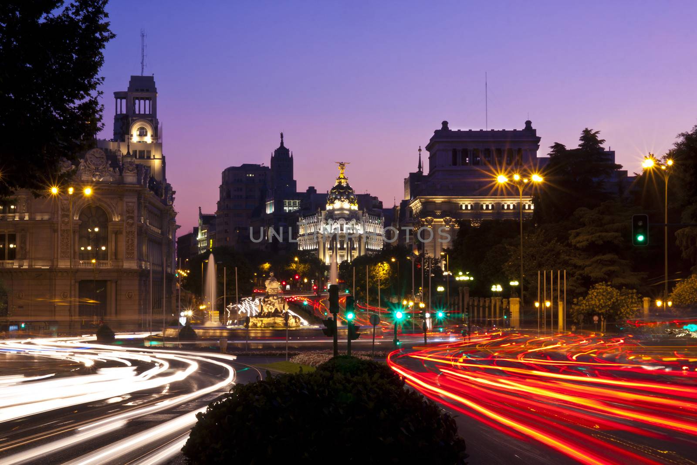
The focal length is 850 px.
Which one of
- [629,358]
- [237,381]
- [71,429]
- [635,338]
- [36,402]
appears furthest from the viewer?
[635,338]

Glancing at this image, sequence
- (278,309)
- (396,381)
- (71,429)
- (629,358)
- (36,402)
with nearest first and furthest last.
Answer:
1. (396,381)
2. (71,429)
3. (36,402)
4. (629,358)
5. (278,309)

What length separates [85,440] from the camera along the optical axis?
16250mm

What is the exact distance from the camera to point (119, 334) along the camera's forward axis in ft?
210

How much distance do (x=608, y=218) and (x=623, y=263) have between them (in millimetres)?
4036

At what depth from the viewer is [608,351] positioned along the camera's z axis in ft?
134

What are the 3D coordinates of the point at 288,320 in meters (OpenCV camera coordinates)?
(-4.93, 7.25, 70.31)

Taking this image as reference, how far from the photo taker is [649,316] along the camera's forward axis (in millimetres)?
57156

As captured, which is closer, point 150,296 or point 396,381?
point 396,381

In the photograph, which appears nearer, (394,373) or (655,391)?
(394,373)

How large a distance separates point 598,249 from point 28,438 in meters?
63.2

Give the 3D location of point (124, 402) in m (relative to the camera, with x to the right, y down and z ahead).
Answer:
(-6.02, 4.58, 22.98)

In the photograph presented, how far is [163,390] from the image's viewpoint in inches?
1049

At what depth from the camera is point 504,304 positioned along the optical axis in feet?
250

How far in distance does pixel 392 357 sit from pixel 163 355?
11.8 metres

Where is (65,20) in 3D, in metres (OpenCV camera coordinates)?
(-5.91, -4.42, 17.81)

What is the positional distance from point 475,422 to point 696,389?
8.09 m

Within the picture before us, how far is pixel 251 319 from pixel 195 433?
2455 inches

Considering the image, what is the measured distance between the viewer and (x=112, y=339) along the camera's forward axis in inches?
2173

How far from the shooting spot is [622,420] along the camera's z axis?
18.3m

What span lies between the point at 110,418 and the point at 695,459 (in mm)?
12420

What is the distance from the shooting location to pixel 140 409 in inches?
842

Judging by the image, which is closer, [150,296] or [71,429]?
[71,429]
